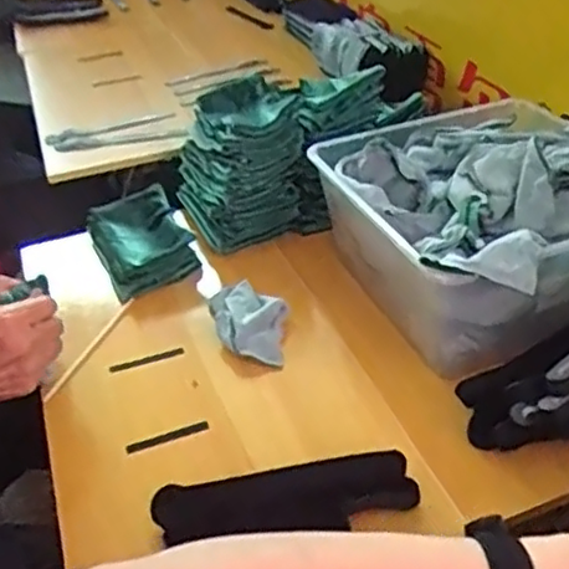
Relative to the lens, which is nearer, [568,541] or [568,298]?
[568,541]

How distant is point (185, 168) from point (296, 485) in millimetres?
521

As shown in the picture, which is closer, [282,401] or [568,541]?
[568,541]

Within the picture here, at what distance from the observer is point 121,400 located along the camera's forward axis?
2.772ft

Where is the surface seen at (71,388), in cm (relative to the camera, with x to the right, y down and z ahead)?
(-22.6, 10.9, 82.7)

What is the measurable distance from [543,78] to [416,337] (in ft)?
2.787

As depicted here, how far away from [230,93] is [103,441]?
18.50 inches

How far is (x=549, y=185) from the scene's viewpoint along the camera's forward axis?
2.337 ft

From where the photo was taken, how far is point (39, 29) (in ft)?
5.672

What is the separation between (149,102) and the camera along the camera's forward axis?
1329 mm

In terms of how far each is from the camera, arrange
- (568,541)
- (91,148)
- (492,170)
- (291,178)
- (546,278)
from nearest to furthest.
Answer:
(568,541)
(546,278)
(492,170)
(291,178)
(91,148)

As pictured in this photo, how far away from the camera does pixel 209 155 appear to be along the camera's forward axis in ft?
3.091

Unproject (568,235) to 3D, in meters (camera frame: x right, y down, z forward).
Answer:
(0.266, -0.046, 0.693)

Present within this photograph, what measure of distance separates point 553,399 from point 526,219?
0.642ft

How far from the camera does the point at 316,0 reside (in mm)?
1574

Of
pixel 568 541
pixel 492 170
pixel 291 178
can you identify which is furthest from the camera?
pixel 291 178

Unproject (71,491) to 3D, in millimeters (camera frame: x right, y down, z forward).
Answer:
(-240, 232, 883)

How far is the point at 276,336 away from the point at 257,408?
8.29 inches

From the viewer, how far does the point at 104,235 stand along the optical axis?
3.283ft

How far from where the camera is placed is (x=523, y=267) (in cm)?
63.0

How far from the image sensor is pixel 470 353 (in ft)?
2.371

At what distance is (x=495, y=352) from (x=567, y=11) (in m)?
0.841

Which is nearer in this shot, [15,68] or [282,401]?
[282,401]
